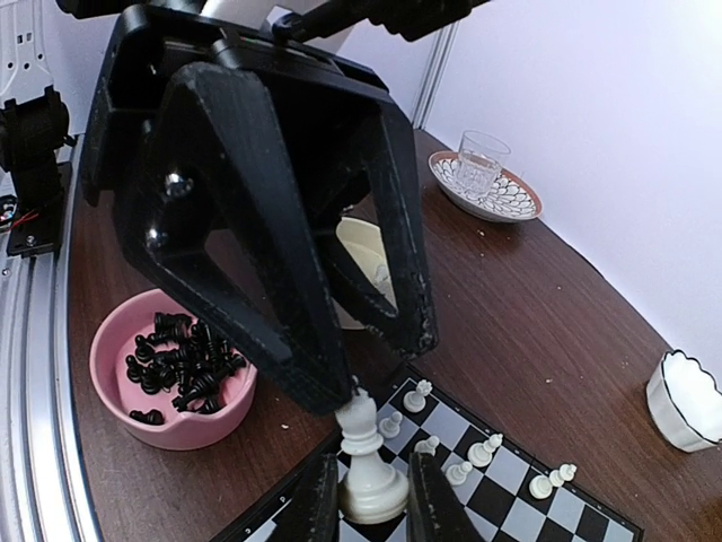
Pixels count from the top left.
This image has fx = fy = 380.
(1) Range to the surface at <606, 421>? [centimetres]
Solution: 33.0 centimetres
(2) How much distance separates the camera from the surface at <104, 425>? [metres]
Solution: 0.220 metres
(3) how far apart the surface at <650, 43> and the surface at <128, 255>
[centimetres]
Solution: 69.8 centimetres
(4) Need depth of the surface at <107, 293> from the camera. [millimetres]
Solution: 306 millimetres
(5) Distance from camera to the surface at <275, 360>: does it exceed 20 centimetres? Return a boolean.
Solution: False
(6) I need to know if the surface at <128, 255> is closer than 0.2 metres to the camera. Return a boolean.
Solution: True
